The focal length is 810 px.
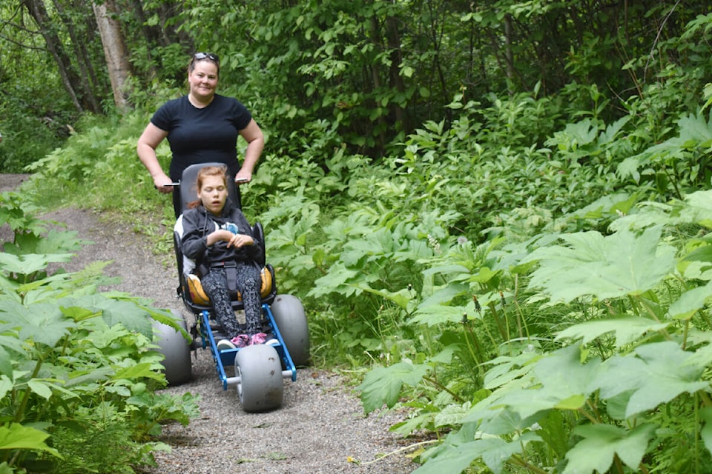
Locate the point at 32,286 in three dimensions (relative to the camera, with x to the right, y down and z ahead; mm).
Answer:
(-1055, 163, 2650)

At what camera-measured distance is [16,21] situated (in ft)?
68.9

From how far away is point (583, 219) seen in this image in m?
5.04

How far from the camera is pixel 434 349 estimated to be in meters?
4.03

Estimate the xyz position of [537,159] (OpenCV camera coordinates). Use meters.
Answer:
(1.55, -0.66, 6.95)

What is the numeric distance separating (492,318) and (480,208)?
108 inches

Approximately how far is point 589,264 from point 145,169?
376 inches

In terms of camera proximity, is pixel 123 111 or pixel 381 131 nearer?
pixel 381 131

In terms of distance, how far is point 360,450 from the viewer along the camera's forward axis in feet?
11.9

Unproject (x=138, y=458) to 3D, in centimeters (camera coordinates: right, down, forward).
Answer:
(-86, 88, 323)

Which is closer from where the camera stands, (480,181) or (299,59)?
(480,181)

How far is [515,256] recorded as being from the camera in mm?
3197

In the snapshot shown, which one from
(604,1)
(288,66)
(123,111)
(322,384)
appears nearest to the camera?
(322,384)

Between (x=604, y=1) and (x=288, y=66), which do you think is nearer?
(x=604, y=1)

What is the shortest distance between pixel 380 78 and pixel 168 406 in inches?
264

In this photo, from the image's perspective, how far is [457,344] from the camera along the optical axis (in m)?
3.47

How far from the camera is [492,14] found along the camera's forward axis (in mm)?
8094

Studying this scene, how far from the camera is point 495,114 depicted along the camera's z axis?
863 cm

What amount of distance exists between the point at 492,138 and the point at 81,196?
6050 mm

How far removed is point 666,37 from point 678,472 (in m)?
6.22

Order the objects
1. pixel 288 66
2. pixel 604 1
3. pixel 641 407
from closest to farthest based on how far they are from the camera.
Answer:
pixel 641 407 < pixel 604 1 < pixel 288 66

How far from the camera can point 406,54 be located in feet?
31.5

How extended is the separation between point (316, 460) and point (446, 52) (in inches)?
274
